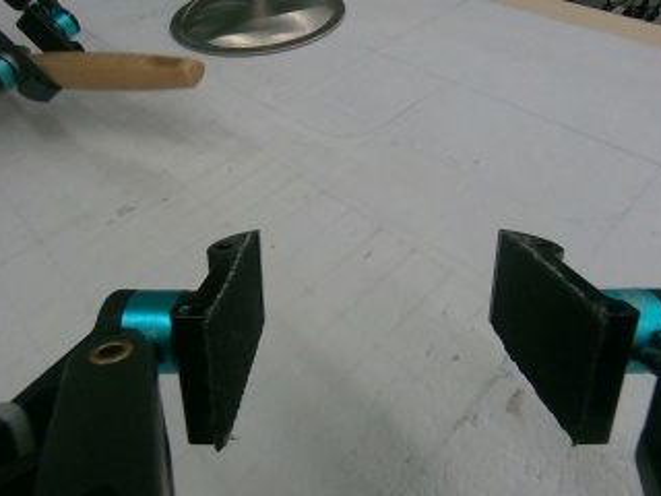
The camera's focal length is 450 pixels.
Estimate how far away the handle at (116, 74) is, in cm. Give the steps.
Physical span ≈ 1.9 cm
Opposite edges: (116, 52), (116, 89)
Span in the image = 89 − 52 = 37 px
Distance from the camera = focal length × physical span / span in the image = 450 × 1.9 / 37 = 23.1 cm
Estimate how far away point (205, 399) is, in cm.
7.1
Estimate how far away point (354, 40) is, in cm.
34.5
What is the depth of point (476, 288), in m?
0.187
